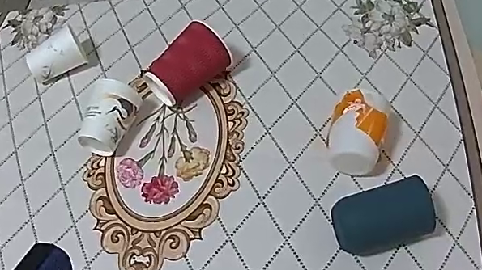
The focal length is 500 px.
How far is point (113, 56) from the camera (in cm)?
83.5
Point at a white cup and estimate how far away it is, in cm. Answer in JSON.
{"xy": [56, 51], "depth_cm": 77.0}
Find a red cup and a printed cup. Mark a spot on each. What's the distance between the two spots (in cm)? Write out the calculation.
Red cup: pixel (189, 55), depth ≈ 72.5 cm
Printed cup: pixel (106, 118), depth ≈ 67.4 cm
Offset in the image plane ≈ 14.7 cm
Depth offset = 72.5 - 67.4 = 5.1 cm
Total distance = sqrt(offset in the image plane^2 + depth offset^2) = sqrt(14.7^2 + 5.1^2) = 15.6 cm
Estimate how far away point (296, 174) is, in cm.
67.8
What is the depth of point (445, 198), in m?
0.647
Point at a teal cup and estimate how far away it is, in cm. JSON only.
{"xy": [384, 213], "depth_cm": 56.5}
